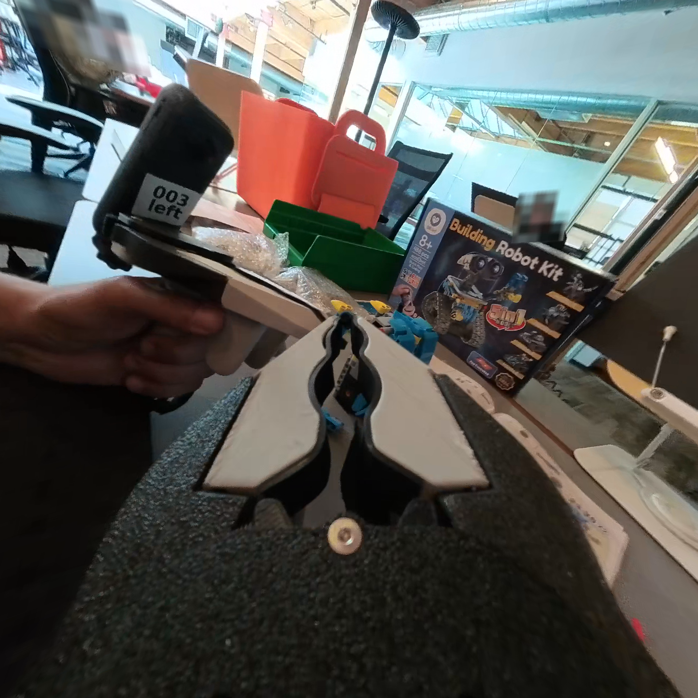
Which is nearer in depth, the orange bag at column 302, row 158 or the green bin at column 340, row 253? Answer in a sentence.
The green bin is in front.
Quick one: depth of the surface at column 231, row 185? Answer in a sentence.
It's 105.0 cm away.
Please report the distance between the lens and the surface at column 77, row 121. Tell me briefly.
Depth: 103.2 cm.
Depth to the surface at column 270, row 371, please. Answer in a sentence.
It's about 9.7 cm away.
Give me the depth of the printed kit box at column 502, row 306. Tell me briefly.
Somewhere near 48.2 cm.
